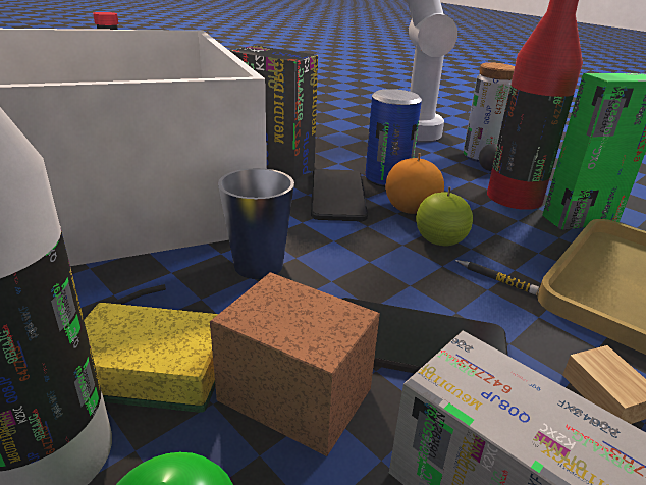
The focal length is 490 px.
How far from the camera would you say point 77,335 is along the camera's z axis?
0.881 ft

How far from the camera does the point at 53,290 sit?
0.243 metres

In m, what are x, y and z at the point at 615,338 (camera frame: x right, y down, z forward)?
(0.256, 0.084, 0.418)

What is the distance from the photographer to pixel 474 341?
0.977 ft

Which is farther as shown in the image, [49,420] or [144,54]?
[144,54]

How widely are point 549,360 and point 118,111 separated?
42.1 cm

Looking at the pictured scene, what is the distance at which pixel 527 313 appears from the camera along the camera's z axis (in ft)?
1.472

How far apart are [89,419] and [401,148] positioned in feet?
1.585

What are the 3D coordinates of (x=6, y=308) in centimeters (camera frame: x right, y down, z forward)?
(-13.6, 2.8, 22.4)

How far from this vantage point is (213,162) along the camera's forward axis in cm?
49.2

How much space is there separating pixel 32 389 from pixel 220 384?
0.120 m

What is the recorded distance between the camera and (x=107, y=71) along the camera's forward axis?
0.680m

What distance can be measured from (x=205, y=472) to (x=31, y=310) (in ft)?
0.359

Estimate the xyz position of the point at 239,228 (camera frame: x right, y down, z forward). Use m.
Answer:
(-0.074, -0.012, 0.448)

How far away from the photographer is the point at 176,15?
209.6cm

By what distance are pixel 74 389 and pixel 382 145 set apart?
1.565ft

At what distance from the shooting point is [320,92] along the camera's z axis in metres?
1.116

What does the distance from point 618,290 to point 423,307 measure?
8.14 inches

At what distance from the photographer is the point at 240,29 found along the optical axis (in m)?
1.881
